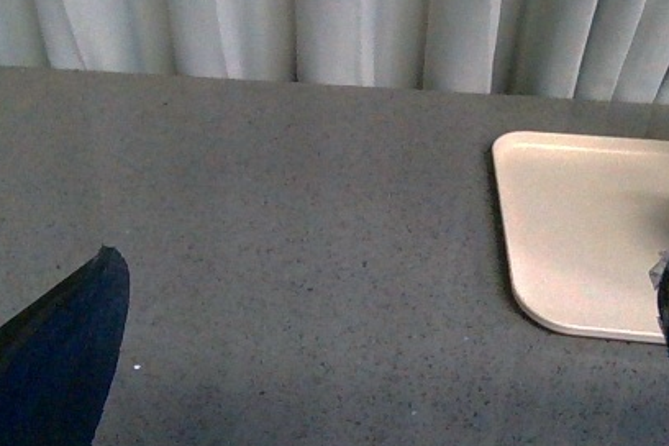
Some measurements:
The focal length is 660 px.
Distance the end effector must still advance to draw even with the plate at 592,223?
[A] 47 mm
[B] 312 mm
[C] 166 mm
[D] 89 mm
B
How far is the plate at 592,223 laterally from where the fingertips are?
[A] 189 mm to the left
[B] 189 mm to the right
B
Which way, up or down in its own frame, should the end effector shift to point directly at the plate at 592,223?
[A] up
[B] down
B
